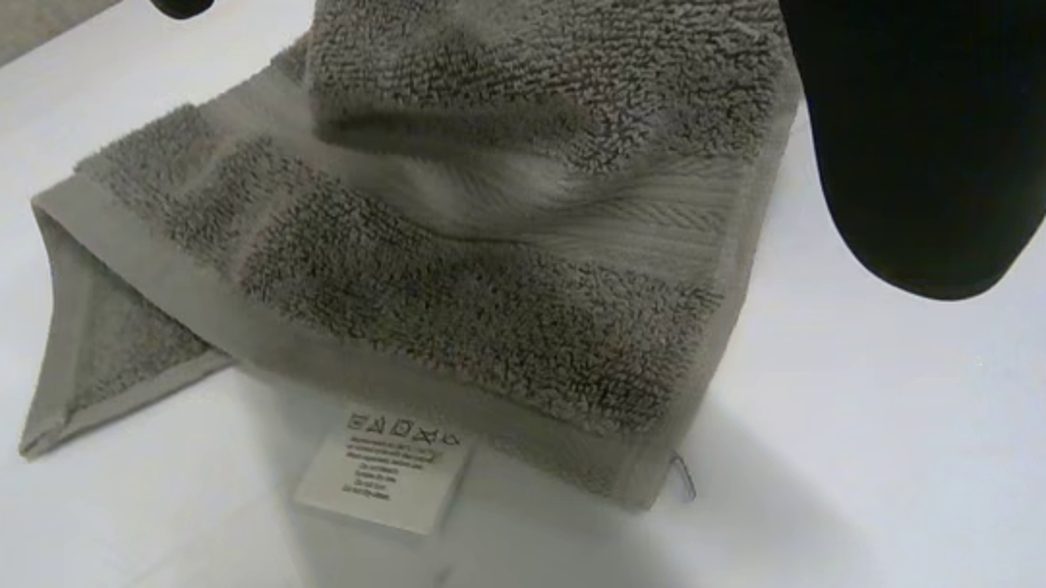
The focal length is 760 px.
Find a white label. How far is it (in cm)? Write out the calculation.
Location: (389, 470)
Opposite edges: (370, 520), (398, 415)
Apparent span = sqrt((398 - 370)^2 + (520 - 415)^2) = 109 px
Physical span: about 2.9 cm
Depth = focal length * physical span / apparent span = 760 * 2.9 / 109 = 20.2 cm
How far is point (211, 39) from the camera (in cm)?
49.5
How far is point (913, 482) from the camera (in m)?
0.154
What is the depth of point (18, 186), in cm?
42.4
